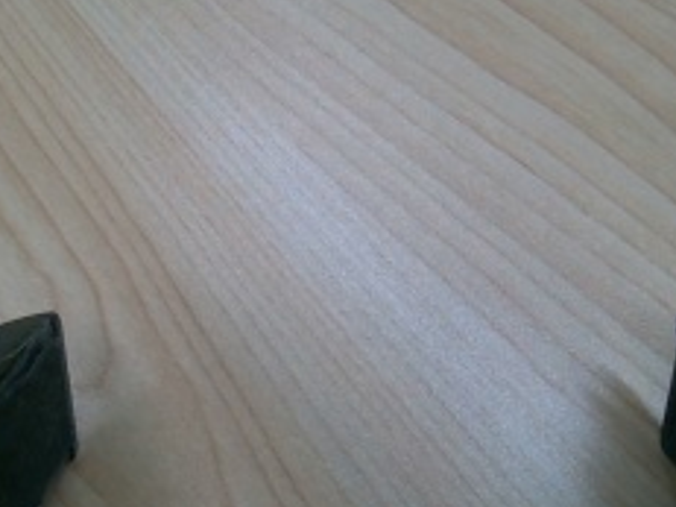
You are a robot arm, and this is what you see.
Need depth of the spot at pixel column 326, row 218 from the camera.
It's about 4.6 inches away.

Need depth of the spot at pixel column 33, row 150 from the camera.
It's about 4.8 inches away.

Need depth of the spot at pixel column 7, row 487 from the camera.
It's about 2.5 inches away.

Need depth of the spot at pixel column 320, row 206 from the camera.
It's about 4.6 inches away.

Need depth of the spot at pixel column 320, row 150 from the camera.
It's about 4.9 inches away.

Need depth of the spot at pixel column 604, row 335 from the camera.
It's about 4.2 inches away.

